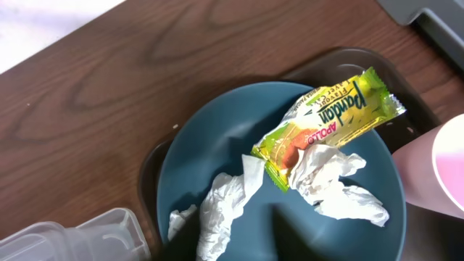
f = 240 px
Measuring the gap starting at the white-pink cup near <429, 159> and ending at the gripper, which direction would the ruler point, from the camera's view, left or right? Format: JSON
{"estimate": "left"}
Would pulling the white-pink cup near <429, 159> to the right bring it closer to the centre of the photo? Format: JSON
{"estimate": "no"}
